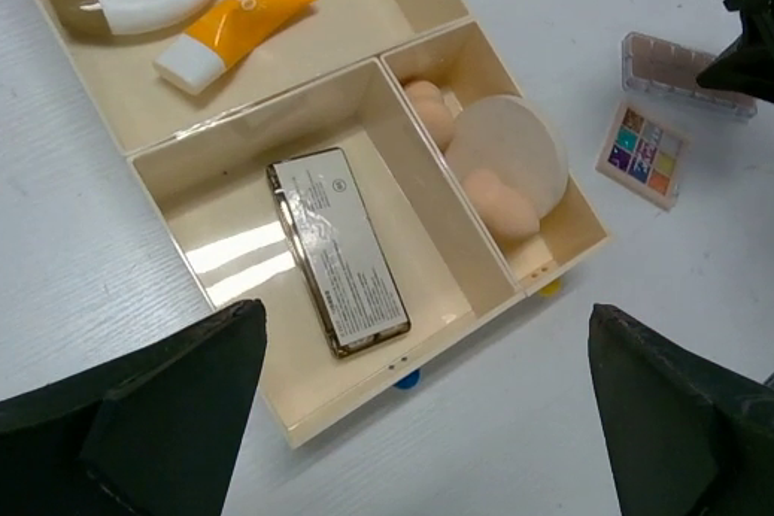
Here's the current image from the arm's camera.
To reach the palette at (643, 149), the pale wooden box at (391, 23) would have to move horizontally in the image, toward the right.
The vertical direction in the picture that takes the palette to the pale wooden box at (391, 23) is up.
